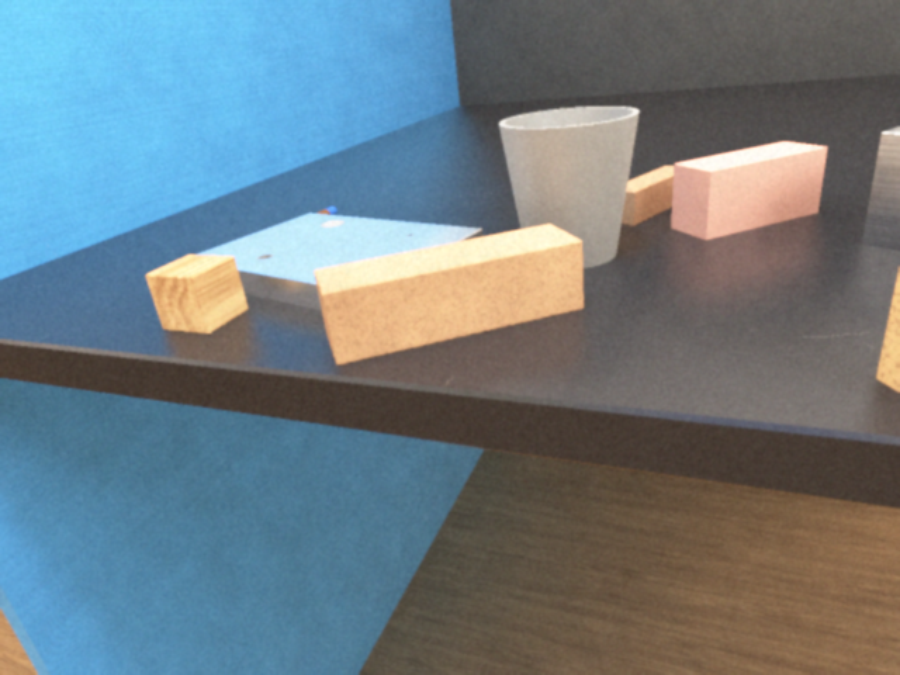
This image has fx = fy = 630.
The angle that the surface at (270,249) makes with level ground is 3°.
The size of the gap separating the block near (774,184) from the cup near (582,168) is 5 centimetres.
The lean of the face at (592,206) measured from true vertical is 8°.
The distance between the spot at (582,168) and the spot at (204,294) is 22 centimetres.
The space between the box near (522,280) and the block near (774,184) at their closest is 12 centimetres.
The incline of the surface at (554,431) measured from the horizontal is 90°.
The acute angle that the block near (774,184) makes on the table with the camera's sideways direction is 21°.
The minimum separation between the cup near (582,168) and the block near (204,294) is 17 centimetres.
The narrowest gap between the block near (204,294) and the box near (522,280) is 7 centimetres.
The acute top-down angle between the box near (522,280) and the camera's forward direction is 76°.
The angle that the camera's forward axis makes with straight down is 65°.
